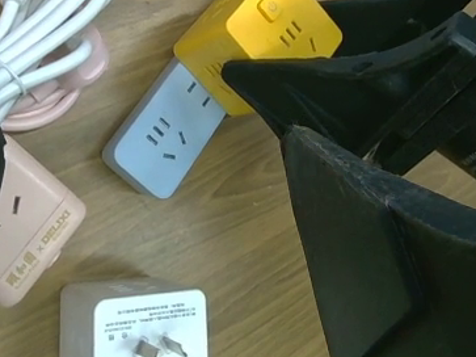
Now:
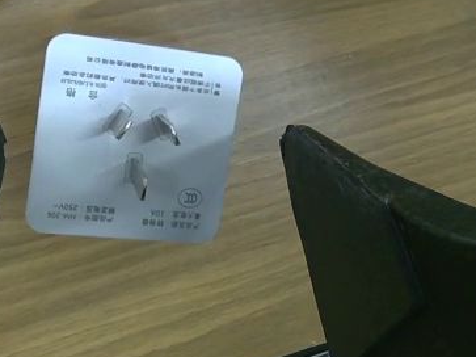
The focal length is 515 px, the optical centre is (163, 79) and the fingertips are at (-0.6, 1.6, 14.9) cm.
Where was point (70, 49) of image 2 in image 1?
[107, 309]
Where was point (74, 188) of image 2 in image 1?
out of view
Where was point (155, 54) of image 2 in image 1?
[156, 299]
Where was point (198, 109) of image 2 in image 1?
[185, 327]
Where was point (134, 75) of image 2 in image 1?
[146, 315]
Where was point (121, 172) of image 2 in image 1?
out of view
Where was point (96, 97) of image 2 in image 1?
[126, 336]
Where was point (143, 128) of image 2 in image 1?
[156, 349]
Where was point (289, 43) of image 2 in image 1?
[212, 256]
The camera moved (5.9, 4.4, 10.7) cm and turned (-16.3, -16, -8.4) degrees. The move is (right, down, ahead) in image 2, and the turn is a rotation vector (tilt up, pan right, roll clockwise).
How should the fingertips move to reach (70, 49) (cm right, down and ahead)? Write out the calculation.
In image 1: (107, 309)
Lens distortion: small
Corrected for the turn = (107, 309) rotated by (16.3, 16, 8.4) degrees = (231, 150)
Shift in x = 231 - 70 = 161 px
Pixels from centre = 231 - 163 = 68 px
Depth = (focal length * move right - pixels from centre * move ahead) / shift = (515 * 5.9 - 68 * 10.7) / 161 = (3038.5 - 727.6) / 161 = 2310.9 / 161 = 14.4 cm
Right of the camera = (x - centre x) * depth / focal length = (70 - 163) * 14.4 / 515 = -2.6 cm
Down from the camera = (y - centre y) * depth / focal length = (49 - 79) * 14.4 / 515 = -0.8 cm
Offset = (right, down, depth) - fingertips = (-2.6, -0.8, 14.4) - (-0.6, 1.6, 14.9) = (-2.0, -2.4, -0.5) cm
If I closed now, would that point be between the fingertips? no
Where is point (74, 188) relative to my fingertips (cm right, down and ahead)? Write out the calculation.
In image 1: out of view, so can't triangulate
Estimated depth ≈ 15.0 cm
Right of the camera = (x - centre x) * depth / focal length = (74 - 163) * 15.0 / 515 = -2.6 cm
Down from the camera = (y - centre y) * depth / focal length = (188 - 79) * 15.0 / 515 = 3.2 cm
Offset = (right, down, depth) - fingertips = (-2.6, 3.2, 15.0) - (-0.6, 1.6, 14.9) = (-2.0, 1.6, 0.1) cm
If I closed now, would that point be between the fingertips? maybe
